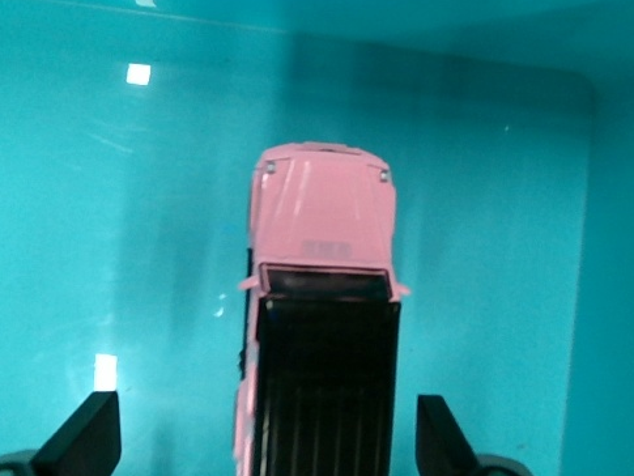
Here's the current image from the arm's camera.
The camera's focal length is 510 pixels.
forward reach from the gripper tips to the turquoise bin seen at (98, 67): 4.7 cm.
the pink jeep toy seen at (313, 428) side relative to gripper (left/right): Right.
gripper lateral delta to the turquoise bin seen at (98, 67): 7.0 cm left.
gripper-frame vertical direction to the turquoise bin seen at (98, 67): Up.
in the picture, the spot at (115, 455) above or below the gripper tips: Below.
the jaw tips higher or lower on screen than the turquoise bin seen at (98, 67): Lower.
